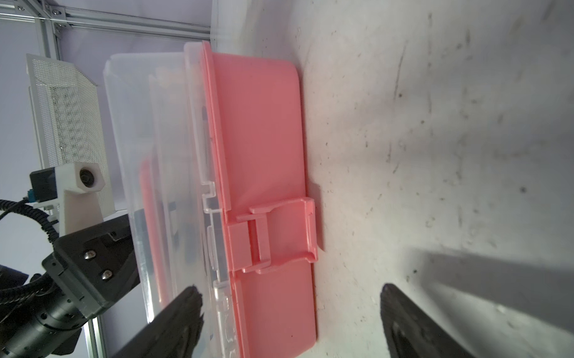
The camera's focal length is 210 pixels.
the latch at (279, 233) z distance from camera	15.7 cm
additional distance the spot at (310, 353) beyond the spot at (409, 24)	13.6 cm
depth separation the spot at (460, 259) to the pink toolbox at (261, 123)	7.3 cm
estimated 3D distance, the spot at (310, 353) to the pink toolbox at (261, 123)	22.3 cm
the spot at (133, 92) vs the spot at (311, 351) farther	the spot at (311, 351)
